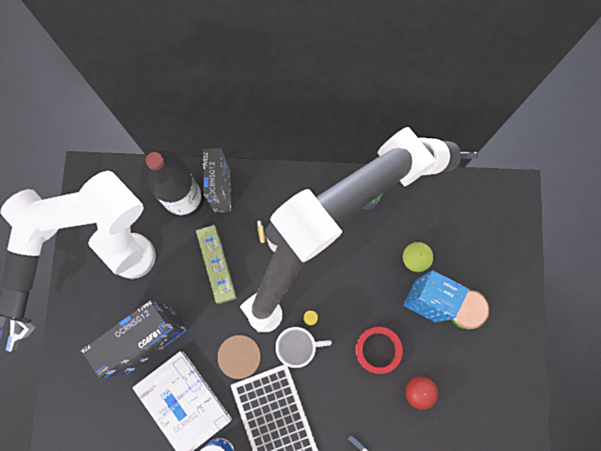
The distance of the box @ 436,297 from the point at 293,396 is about 0.39 metres.
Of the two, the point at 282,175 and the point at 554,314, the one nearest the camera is the point at 282,175.
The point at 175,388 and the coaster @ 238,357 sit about 0.15 metres from each other.
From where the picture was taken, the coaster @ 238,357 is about 1.37 metres away.
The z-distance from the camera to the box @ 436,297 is 1.21 metres.
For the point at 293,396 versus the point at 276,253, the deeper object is the point at 293,396.
